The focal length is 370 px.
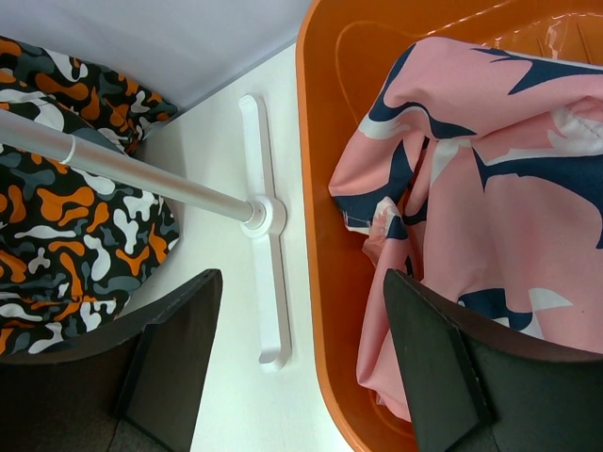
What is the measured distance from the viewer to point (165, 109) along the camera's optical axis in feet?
2.03

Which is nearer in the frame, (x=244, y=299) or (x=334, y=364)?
(x=334, y=364)

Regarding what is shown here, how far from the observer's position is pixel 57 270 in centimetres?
49.4

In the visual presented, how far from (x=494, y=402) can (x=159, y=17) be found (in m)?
0.57

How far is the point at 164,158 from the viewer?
2.054 feet

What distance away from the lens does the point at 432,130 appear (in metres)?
0.19

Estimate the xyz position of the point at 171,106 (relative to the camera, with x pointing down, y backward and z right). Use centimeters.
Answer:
(-20.9, -62.3, -22.8)

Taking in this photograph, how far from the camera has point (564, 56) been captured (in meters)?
0.34

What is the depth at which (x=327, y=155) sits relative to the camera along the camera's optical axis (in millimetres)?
297

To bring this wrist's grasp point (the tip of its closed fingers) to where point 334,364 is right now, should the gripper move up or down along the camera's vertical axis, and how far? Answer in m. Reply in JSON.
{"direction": "down", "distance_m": 0.068}

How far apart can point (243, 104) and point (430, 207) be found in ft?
1.30

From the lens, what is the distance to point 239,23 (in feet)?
1.70

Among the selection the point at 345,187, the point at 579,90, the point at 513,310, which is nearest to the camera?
the point at 579,90

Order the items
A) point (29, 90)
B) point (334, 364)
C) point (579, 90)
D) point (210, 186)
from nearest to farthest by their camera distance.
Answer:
point (579, 90) < point (334, 364) < point (29, 90) < point (210, 186)

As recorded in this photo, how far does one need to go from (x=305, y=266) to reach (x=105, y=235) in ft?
0.91

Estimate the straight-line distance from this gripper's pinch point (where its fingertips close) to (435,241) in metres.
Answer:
0.09

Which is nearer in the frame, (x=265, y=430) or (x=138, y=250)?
(x=265, y=430)

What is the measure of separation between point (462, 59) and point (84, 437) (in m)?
0.18

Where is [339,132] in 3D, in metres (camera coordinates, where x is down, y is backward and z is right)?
(-0.087, -0.330, 0.031)

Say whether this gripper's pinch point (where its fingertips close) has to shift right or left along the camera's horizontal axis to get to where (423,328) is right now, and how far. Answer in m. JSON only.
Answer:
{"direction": "right", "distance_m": 0.035}

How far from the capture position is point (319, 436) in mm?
399

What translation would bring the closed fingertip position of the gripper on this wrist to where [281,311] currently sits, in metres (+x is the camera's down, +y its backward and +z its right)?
(0.077, -0.291, -0.027)

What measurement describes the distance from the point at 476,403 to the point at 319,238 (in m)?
0.19

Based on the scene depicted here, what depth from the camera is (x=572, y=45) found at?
336 mm

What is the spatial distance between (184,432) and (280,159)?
42.6cm

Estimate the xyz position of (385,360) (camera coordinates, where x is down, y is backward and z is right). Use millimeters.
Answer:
(73, -207, 45)

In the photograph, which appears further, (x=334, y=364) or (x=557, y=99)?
(x=334, y=364)
